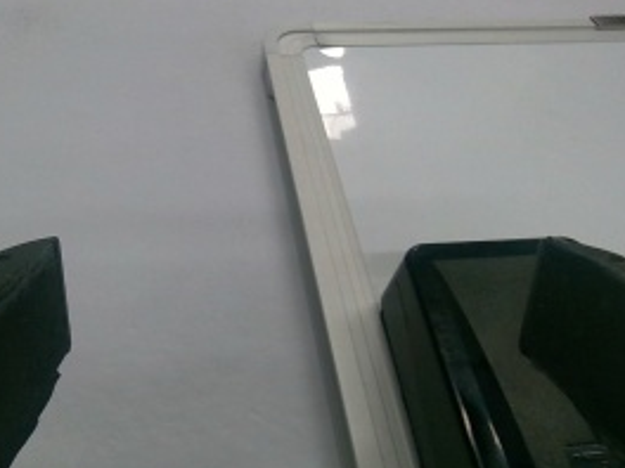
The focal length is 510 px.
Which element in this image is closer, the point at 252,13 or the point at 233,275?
the point at 233,275

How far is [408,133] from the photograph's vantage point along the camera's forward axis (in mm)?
208

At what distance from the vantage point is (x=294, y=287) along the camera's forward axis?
165 millimetres

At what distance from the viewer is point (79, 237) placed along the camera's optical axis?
0.164 meters

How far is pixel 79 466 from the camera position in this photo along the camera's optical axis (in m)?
0.121

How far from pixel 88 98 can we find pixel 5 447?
0.572ft

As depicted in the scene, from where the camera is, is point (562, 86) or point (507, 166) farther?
point (562, 86)

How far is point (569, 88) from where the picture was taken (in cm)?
24.0

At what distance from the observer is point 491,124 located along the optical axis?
8.61 inches

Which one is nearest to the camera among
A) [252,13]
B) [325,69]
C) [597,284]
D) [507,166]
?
[597,284]

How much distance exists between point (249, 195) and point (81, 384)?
0.286 ft

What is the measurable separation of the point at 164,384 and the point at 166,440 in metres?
0.016

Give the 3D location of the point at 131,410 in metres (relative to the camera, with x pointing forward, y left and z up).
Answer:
(0.133, 0.049, -0.048)

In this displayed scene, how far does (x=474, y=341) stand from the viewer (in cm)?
12.0

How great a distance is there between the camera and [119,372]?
0.139 m

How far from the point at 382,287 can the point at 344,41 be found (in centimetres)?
12.9

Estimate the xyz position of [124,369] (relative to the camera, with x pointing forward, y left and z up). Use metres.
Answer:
(0.139, 0.054, -0.039)

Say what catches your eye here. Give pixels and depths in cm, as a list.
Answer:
- black rectangular plastic whiteboard eraser (562,379): 9.4 cm
